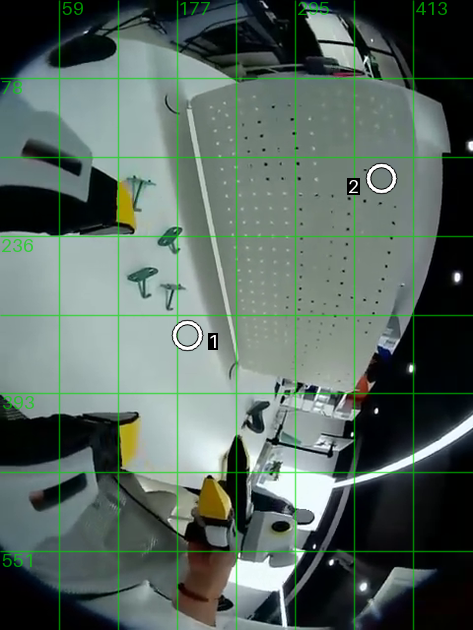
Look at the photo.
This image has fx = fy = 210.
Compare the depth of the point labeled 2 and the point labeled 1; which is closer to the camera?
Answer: the point labeled 2
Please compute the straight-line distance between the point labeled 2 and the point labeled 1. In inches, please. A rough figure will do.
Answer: 17 inches
